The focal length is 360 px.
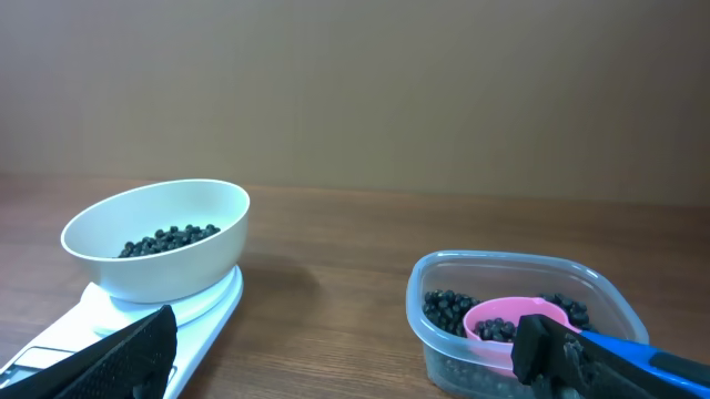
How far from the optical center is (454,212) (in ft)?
1.83

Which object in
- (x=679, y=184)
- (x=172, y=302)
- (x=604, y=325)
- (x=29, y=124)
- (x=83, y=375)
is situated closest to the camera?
(x=83, y=375)

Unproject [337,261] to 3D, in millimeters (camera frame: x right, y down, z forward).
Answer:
(-17, 77, 448)

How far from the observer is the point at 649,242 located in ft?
1.54

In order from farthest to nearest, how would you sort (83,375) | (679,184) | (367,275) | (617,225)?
(679,184)
(617,225)
(367,275)
(83,375)

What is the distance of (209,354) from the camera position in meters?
0.32

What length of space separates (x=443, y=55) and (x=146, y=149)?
0.57 meters

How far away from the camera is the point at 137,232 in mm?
402

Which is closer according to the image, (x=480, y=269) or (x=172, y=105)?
(x=480, y=269)

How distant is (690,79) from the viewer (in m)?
0.49

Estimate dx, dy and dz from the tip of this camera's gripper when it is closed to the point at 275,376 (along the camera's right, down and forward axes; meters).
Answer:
(-0.063, 0.114, 0.205)

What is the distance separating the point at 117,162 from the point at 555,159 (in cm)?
80.9

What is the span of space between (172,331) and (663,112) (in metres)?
0.67

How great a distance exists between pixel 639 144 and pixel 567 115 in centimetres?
11.8

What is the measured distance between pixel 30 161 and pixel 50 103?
6.24 inches

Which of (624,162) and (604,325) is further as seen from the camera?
(624,162)

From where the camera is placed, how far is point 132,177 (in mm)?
725

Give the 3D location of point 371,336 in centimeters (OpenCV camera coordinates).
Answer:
(1.8, 12.9, 33.6)

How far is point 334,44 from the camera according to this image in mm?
554

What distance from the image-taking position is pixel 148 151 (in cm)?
69.3

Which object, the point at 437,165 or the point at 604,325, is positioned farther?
the point at 437,165

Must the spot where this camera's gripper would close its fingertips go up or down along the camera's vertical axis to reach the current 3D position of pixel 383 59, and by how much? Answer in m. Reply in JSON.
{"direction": "up", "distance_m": 0.249}

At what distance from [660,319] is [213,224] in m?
0.48

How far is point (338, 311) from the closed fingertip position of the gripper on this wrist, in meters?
0.28

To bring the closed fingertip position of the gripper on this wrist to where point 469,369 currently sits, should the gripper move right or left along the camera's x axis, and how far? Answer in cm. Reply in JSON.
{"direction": "right", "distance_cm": 8.3}

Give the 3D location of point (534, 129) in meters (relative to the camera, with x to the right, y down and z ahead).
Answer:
(0.284, -0.108, 0.555)

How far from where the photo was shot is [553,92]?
20.82 inches
